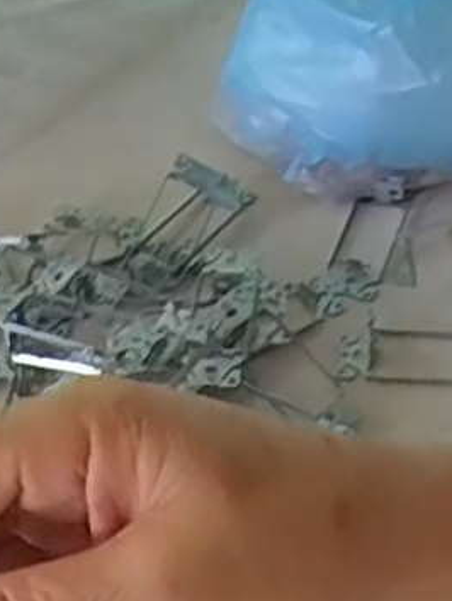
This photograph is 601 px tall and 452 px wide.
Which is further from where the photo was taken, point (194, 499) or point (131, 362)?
point (131, 362)

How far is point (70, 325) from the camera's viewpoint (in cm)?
60.2

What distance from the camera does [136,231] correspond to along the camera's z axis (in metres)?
0.662

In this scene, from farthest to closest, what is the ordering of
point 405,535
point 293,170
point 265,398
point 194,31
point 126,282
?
point 194,31, point 293,170, point 126,282, point 265,398, point 405,535

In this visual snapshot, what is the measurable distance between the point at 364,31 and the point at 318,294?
15.9 cm

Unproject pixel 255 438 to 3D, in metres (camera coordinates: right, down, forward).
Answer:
(0.007, 0.034, 0.244)

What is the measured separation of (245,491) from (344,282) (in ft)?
1.274

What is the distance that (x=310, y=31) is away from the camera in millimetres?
612

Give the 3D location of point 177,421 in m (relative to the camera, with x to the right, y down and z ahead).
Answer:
(-0.011, 0.029, 0.241)

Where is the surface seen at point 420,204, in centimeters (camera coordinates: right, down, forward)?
(12.7, -6.3, 64.7)

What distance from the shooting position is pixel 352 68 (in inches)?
23.25

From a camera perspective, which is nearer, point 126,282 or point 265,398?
point 265,398

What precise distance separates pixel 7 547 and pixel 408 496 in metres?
0.103

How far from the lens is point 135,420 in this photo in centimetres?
23.9

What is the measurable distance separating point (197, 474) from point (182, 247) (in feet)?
1.348

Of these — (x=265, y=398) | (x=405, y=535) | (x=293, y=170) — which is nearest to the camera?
(x=405, y=535)

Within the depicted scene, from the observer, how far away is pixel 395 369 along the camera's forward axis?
55.8 centimetres

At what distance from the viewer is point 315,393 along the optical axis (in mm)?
537

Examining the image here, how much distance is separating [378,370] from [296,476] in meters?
0.327

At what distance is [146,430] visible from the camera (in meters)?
0.237

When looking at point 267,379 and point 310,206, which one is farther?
point 310,206

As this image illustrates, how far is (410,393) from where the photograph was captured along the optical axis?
548mm

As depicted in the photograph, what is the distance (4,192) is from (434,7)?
1.034ft
